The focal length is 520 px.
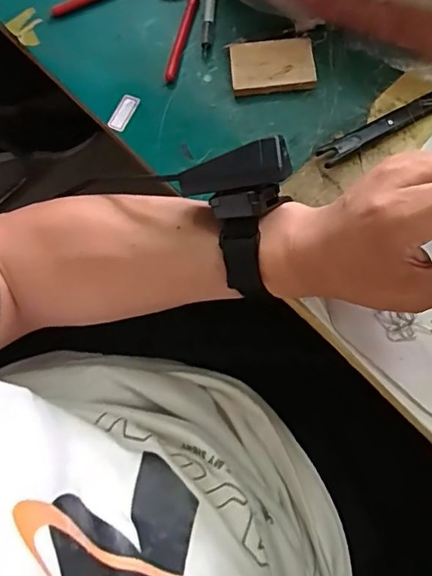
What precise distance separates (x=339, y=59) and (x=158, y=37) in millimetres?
166

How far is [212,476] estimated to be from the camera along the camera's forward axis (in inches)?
16.36

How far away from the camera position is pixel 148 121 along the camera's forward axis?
440mm

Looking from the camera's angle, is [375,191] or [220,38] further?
[220,38]

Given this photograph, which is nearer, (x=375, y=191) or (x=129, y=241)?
(x=375, y=191)

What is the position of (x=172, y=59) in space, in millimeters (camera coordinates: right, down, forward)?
(-39, -198, 436)

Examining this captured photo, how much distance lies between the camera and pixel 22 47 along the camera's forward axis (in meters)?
0.464

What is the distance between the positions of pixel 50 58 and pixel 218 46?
0.152 metres

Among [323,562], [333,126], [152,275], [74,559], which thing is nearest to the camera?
[74,559]

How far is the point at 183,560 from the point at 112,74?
0.368 m

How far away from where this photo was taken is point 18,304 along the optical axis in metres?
0.406

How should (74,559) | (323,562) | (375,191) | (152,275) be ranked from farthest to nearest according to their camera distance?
1. (323,562)
2. (152,275)
3. (74,559)
4. (375,191)

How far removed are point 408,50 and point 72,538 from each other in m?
0.401

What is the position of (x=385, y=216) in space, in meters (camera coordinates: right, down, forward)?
(0.087, -0.037, 0.259)

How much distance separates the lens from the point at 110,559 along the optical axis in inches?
13.27

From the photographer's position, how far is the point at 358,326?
0.370m

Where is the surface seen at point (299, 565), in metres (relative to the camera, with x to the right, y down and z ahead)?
(0.065, 0.197, 0.423)

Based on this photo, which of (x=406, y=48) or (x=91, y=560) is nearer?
(x=91, y=560)

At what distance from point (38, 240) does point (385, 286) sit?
0.783 feet

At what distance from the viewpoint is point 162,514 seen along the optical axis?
1.237 ft

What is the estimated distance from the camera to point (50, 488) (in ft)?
1.083

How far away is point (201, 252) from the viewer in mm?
354

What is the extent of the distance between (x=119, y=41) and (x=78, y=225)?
0.193 meters
